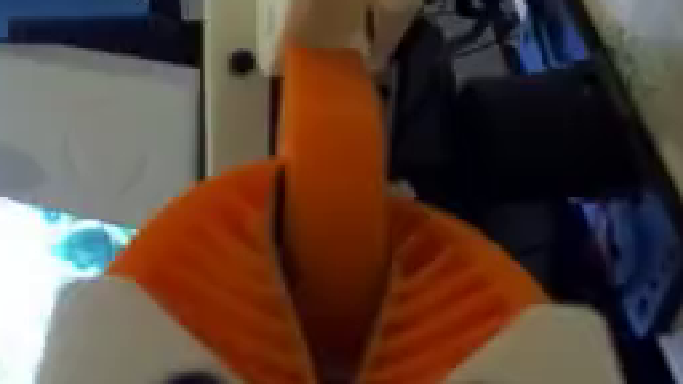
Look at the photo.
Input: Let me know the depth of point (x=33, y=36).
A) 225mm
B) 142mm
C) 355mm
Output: C)
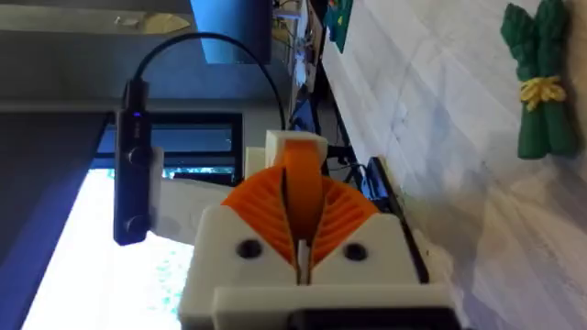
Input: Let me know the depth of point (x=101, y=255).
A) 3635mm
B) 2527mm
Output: B)
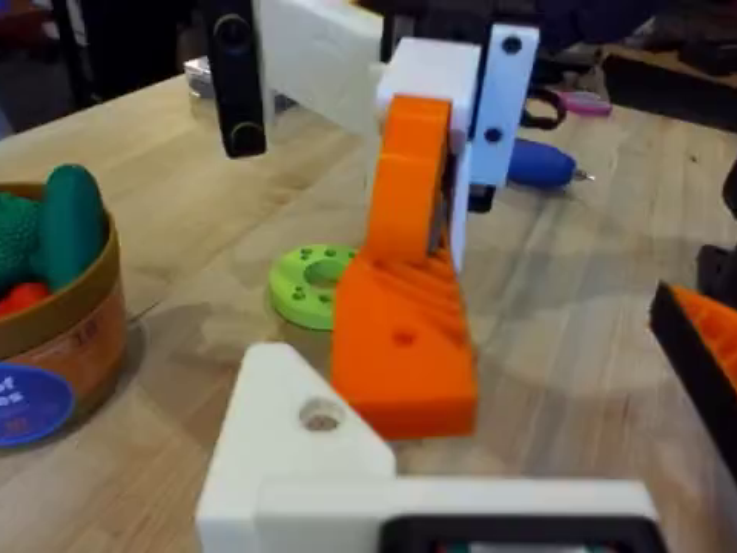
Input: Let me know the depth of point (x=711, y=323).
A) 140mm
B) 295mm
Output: A)
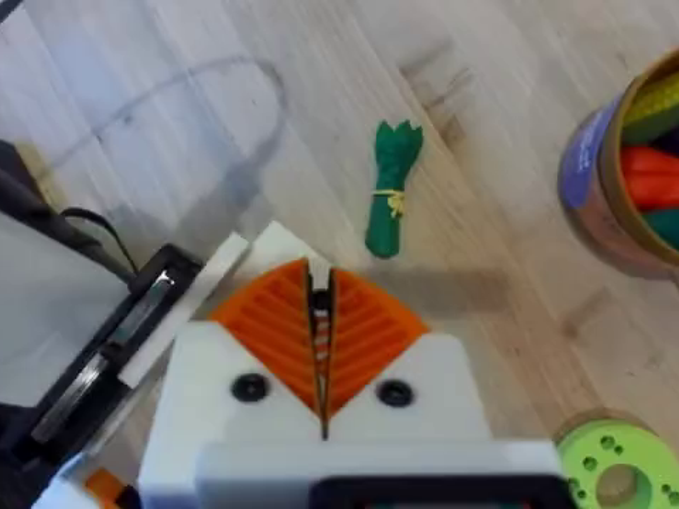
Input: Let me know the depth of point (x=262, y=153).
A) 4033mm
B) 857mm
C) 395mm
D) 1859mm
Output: C)
